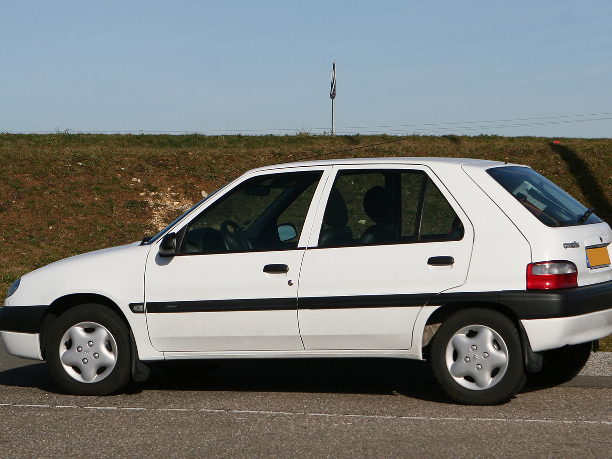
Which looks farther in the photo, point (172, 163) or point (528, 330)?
point (172, 163)

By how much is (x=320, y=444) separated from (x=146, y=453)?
0.99 metres

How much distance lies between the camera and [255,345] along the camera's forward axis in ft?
16.3

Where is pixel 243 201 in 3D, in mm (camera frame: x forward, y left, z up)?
(5324, 482, 216)

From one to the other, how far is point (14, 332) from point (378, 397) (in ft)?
9.57

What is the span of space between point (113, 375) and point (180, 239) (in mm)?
1173

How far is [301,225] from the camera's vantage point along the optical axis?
5.01 m

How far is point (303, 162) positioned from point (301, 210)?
0.41 m

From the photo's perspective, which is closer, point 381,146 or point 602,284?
point 602,284

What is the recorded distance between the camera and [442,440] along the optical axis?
4004 mm

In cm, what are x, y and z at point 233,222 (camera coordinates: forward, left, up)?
(527, 56, 5)

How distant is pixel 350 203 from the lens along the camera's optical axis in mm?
5226

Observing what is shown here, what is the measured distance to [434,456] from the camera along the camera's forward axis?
3746 mm

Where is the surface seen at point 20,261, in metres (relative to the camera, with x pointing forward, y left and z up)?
(14.17, 5.88, -0.66)

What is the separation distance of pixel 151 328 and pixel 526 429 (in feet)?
8.94

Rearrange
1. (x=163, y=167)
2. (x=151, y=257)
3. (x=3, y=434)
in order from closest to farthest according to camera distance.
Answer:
(x=3, y=434) < (x=151, y=257) < (x=163, y=167)

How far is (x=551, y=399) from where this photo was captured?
16.1ft

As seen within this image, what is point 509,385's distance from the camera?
4.56 metres

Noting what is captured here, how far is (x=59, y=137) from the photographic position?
2464 centimetres

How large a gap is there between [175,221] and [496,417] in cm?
269

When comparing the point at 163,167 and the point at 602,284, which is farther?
the point at 163,167

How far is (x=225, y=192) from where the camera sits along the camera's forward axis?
524 centimetres

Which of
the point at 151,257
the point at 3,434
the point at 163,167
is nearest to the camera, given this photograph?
the point at 3,434
